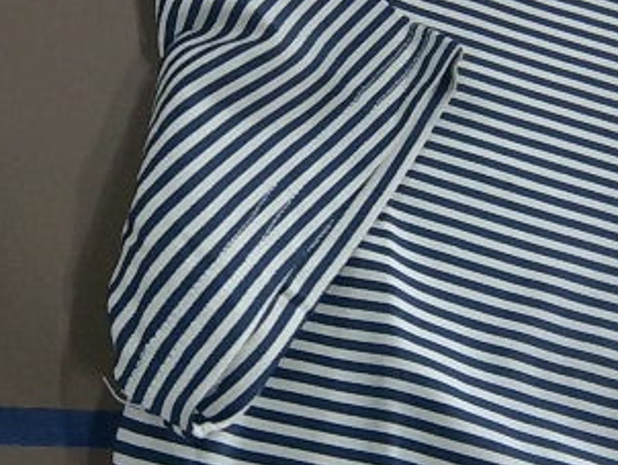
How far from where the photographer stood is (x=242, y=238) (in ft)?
0.896

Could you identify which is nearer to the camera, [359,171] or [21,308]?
[21,308]

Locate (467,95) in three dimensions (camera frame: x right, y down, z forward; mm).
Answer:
(54, -47, 327)

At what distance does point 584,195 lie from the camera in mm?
330

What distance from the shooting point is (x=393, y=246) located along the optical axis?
11.79 inches

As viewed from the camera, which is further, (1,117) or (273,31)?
(273,31)

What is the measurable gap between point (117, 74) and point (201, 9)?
3.4cm

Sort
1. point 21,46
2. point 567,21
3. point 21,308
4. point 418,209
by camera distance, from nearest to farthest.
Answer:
1. point 21,308
2. point 21,46
3. point 418,209
4. point 567,21

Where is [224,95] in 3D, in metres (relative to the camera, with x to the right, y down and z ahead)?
(-0.026, -0.042, 0.289)

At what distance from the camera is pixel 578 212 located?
32.7cm

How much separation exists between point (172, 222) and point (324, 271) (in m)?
0.047

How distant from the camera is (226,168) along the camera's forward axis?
10.99 inches

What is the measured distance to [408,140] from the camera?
30.8cm

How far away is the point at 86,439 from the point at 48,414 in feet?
0.041

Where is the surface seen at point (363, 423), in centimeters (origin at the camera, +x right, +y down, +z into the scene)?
(1.5, 5.4, 28.1)

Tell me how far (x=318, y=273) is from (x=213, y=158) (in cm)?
4.5

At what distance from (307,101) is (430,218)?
0.054 metres

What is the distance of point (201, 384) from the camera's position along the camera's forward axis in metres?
0.257

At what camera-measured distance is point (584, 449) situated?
303 millimetres

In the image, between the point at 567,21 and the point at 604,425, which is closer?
the point at 604,425

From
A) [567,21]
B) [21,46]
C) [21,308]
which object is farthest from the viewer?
[567,21]

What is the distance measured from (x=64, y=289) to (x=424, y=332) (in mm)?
108

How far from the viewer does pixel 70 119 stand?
0.283m
